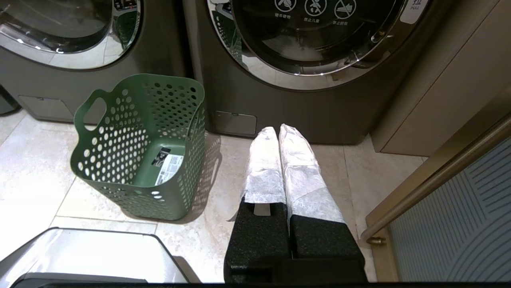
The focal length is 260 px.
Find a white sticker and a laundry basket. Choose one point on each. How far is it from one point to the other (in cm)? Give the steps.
White sticker: at (173, 161), depth ≈ 97.7 cm
Laundry basket: at (137, 157), depth ≈ 91.4 cm
Gap in the image plane ≈ 10.8 cm
Depth gap = 97.7 − 91.4 = 6.3 cm
Distance = √(gap in the image plane² + depth gap²) = √(10.8² + 6.3²) = 12.5 cm
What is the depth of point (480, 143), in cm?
39.3
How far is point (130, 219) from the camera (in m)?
0.83
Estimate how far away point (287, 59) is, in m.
0.77
